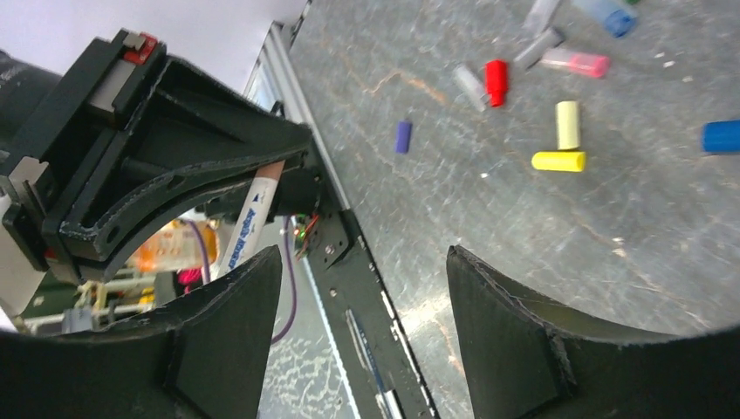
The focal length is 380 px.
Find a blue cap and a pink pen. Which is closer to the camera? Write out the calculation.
Blue cap: at (720, 137), depth ≈ 18.5 cm
Pink pen: at (581, 63), depth ≈ 23.8 cm
Compare the depths: 18.5 < 23.8
Answer: blue cap
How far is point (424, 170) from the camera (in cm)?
35.5
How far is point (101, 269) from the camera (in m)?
0.156
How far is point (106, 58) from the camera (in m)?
0.153
